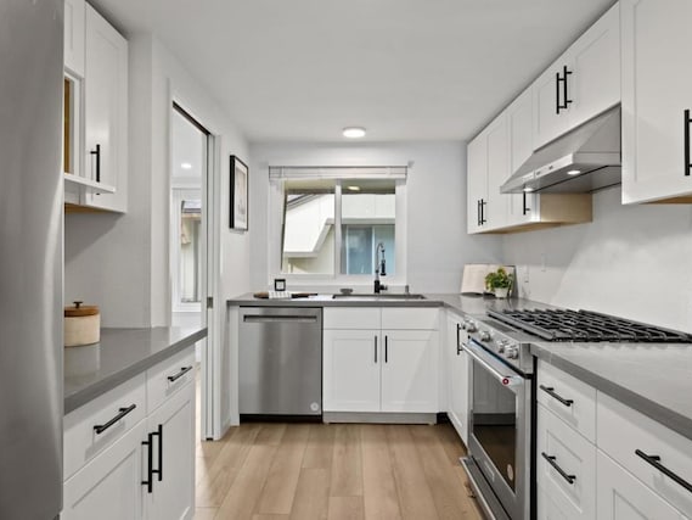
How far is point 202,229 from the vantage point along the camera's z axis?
3.36m

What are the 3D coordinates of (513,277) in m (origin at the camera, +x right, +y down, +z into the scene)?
(1.37, 0.14, 3.88)

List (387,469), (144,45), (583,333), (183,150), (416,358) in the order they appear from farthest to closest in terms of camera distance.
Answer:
1. (183,150)
2. (416,358)
3. (387,469)
4. (144,45)
5. (583,333)

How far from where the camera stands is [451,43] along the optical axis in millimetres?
2331

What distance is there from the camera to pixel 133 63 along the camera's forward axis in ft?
7.30

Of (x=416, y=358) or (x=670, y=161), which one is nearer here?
(x=670, y=161)

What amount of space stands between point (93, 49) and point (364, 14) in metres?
1.12

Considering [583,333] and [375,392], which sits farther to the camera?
[375,392]

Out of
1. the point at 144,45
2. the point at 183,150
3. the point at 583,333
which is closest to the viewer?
the point at 583,333

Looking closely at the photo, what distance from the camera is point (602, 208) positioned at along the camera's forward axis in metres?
2.59

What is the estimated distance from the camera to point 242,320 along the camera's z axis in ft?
11.9

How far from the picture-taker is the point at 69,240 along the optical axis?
2.20 m

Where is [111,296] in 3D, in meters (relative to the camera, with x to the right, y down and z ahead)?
(-1.08, 0.17, 2.19)

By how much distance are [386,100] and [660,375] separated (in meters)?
2.40

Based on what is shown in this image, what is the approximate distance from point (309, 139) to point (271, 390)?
2.16m

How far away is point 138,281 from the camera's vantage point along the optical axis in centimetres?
219

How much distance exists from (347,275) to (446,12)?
2714mm

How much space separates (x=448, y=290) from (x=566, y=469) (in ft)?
9.11

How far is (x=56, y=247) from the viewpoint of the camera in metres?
0.90

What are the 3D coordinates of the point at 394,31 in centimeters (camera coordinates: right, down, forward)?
(23, -106, 221)

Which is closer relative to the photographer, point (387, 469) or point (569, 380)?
point (569, 380)

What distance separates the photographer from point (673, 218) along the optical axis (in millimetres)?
2016

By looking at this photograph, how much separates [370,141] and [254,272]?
1574mm
